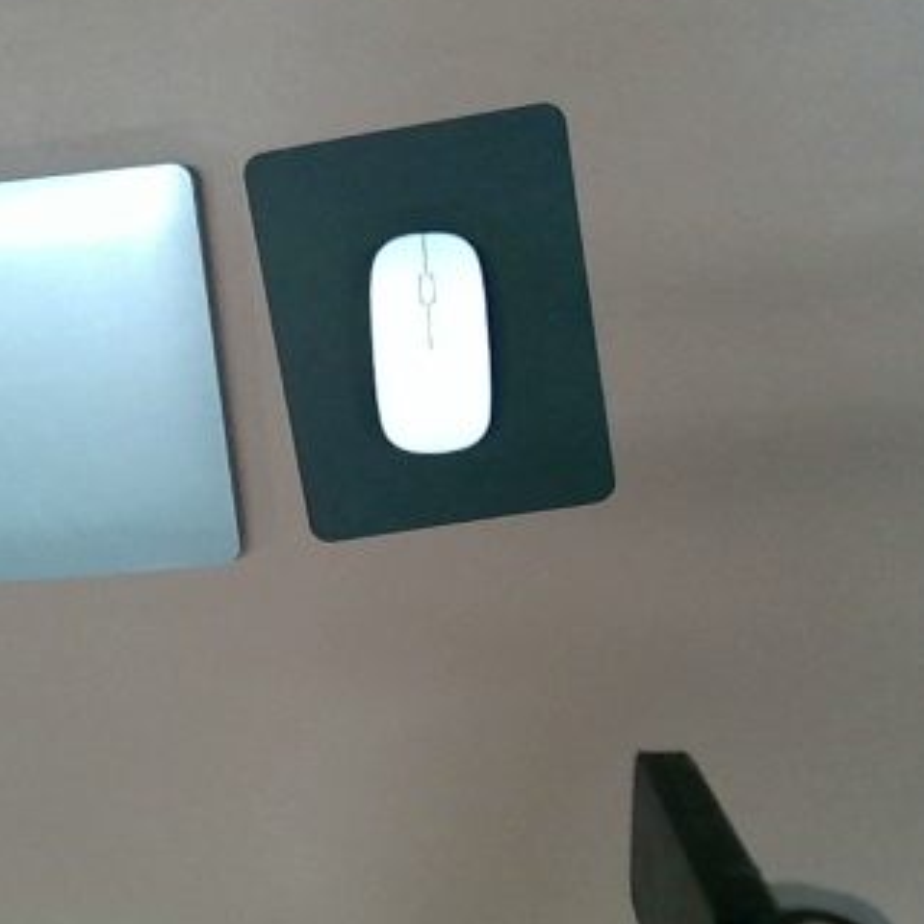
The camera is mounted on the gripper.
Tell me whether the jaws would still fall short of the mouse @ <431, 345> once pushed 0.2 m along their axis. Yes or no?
Yes
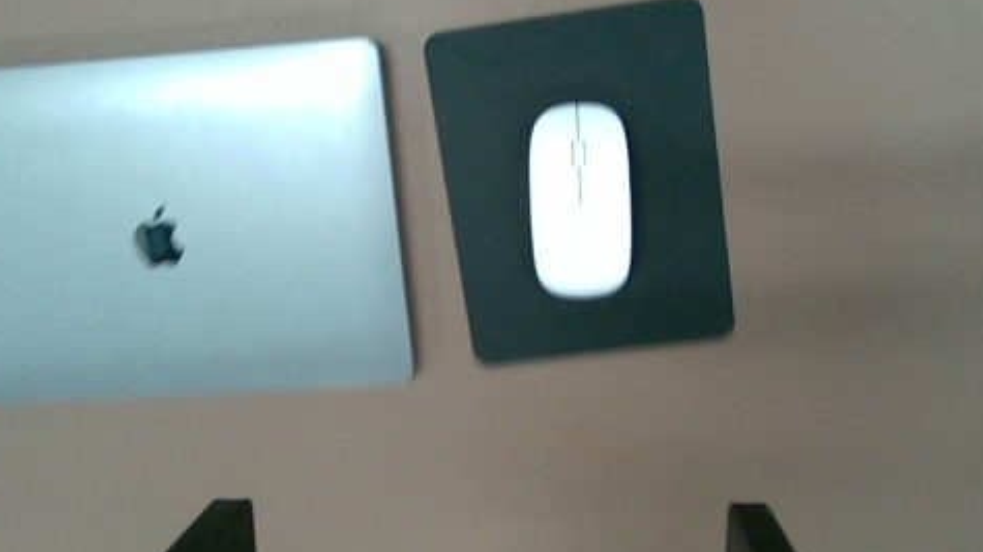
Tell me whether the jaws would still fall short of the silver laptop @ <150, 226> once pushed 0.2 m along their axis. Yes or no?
Yes
